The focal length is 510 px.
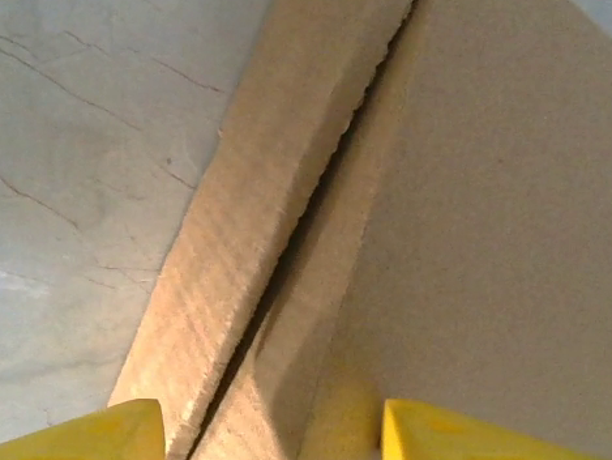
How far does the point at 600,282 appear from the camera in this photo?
0.427 ft

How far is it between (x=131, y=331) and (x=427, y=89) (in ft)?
0.324

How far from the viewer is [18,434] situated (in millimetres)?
134

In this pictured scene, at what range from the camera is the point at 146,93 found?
0.359 ft

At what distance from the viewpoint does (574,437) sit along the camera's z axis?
0.148 metres

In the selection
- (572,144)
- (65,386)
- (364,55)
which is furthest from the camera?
(65,386)

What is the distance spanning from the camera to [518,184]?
0.102 meters

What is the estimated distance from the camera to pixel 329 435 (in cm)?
9.0

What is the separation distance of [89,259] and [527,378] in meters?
0.107

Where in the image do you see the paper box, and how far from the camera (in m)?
(526, 245), 0.108 m

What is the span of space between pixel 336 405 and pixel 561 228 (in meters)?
0.064

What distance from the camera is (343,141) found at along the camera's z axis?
96 mm

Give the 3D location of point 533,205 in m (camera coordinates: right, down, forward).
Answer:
(0.046, -0.005, 0.106)

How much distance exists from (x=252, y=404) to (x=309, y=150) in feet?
0.160

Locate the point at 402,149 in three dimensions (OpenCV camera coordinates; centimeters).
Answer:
(1.5, -1.3, 8.3)

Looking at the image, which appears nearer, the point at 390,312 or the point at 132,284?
the point at 390,312

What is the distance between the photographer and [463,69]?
0.284 feet

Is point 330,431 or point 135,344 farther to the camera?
point 135,344
